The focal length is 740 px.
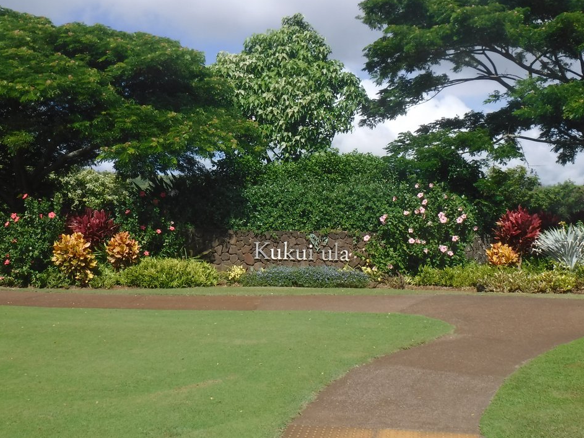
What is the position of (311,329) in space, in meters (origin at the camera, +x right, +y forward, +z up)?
(0.26, 10.16, -1.51)

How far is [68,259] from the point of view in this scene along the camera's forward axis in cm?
1562

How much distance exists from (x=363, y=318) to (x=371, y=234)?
20.1ft

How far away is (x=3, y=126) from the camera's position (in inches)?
648

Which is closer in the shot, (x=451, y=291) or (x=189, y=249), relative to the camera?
(x=451, y=291)

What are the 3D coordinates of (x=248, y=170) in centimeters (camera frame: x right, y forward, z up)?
(-110, 1860, 123)

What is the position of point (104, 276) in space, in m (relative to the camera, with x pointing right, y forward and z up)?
(-4.00, 15.81, -1.23)

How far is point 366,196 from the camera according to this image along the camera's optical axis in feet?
56.3

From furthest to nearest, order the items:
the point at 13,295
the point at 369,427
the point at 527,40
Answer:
the point at 527,40 → the point at 13,295 → the point at 369,427

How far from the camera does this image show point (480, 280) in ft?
48.9

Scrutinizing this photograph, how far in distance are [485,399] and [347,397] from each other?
1.32m

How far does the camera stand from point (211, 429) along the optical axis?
20.0ft

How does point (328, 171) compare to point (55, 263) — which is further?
point (328, 171)

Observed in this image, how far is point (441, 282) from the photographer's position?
15514mm

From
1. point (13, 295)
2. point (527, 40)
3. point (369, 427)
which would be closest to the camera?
point (369, 427)

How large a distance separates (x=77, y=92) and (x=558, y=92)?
1063 centimetres

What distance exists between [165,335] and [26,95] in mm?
8004

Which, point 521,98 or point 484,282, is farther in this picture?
point 521,98

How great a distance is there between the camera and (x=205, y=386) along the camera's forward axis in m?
7.32

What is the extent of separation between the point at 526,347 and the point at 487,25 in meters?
10.7

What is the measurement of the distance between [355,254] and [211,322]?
22.4 feet

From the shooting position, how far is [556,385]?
7.38 m

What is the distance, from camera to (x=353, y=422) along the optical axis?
6409 mm
